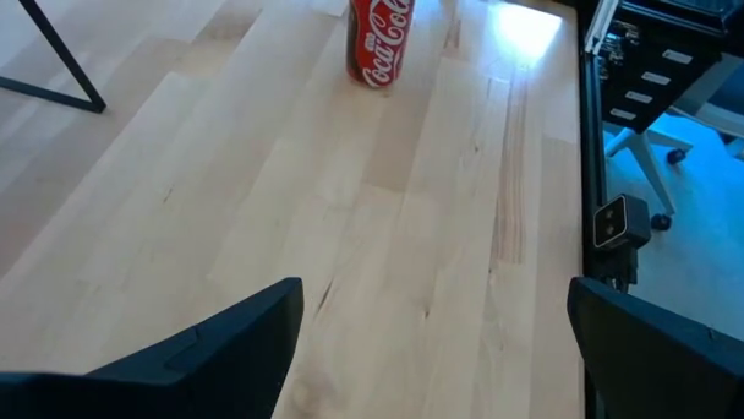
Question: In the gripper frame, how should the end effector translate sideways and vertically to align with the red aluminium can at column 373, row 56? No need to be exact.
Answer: You'd move 3 cm to the left and 8 cm up.

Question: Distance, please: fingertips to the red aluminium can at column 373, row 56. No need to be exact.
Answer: About 38 cm straight-line.

